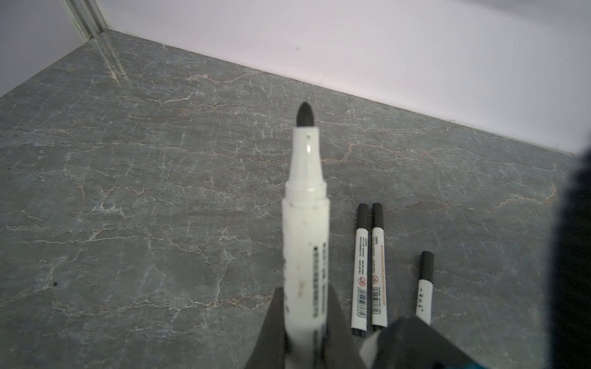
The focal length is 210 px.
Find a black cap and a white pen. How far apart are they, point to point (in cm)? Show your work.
Black cap: at (428, 258), depth ≈ 24.9 cm
White pen: at (298, 262), depth ≈ 5.8 cm
Offset across the image ≈ 16.7 cm
Depth offset = 24.9 - 5.8 = 19.1 cm
Distance = √(offset across the image² + depth offset²) = √(16.7² + 19.1²) = 25.4 cm
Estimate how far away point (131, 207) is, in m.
0.23
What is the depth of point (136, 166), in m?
0.26
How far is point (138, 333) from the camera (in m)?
0.18
